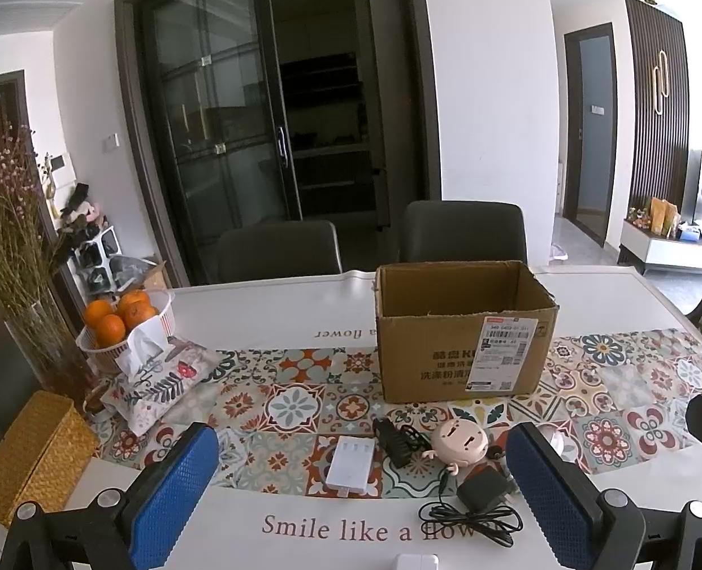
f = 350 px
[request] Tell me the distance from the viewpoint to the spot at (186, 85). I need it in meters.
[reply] Approximately 1.495m.
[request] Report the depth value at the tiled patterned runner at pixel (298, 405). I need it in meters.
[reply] Approximately 0.505m.
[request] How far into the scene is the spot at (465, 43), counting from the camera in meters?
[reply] Approximately 1.216m.
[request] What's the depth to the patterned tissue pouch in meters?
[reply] Approximately 0.507m.
